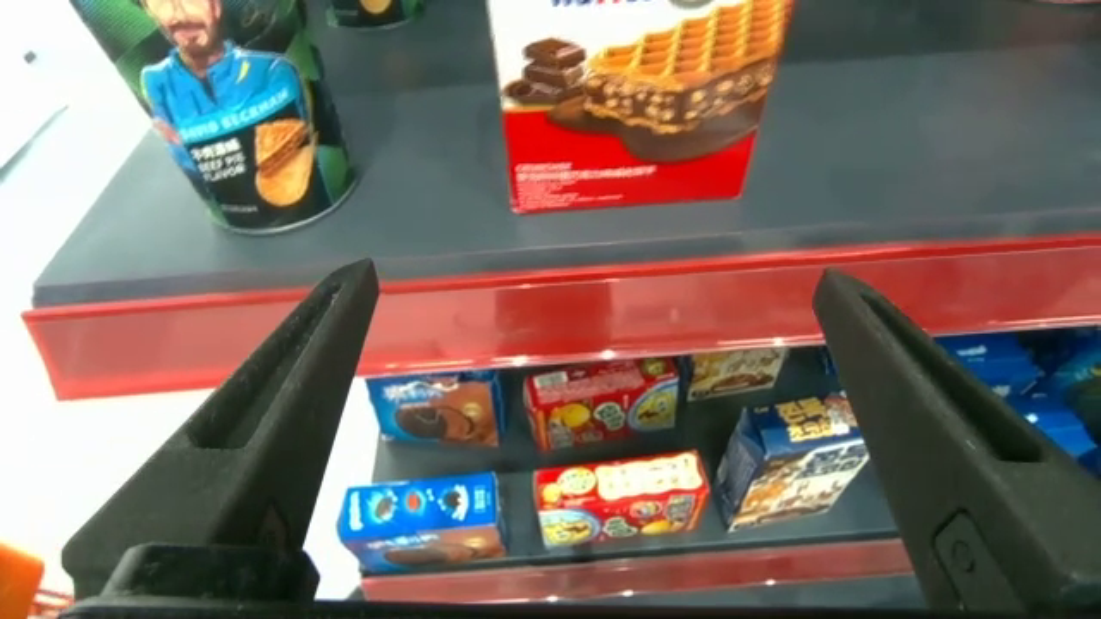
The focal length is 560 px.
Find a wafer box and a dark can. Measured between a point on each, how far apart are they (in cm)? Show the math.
Wafer box: pixel (637, 78), depth ≈ 18.6 cm
Dark can: pixel (215, 59), depth ≈ 18.2 cm
Gap in the image plane ≈ 13.8 cm
Depth gap = 18.6 − 18.2 = 0.4 cm
Total distance = √(gap in the image plane² + depth gap²) = √(13.8² + 0.4²) = 13.8 cm
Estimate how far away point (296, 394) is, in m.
0.089
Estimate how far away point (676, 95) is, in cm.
19.3
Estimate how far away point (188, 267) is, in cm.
21.3
